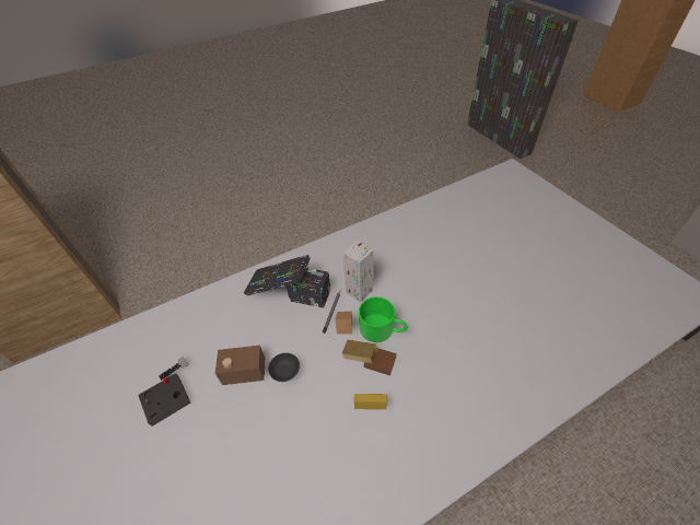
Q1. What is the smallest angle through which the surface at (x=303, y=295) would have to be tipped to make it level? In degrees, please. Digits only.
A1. 90

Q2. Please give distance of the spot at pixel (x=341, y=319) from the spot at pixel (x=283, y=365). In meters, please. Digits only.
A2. 0.184

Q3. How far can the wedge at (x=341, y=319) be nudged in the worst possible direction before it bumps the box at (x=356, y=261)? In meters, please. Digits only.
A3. 0.036

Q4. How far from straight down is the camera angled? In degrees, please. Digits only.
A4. 42

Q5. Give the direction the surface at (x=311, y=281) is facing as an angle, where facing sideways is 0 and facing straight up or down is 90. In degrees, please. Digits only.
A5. 90

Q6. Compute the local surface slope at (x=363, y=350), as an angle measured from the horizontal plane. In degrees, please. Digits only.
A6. 16

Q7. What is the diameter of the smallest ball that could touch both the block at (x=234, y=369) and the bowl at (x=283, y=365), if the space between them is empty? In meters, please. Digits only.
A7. 0.013

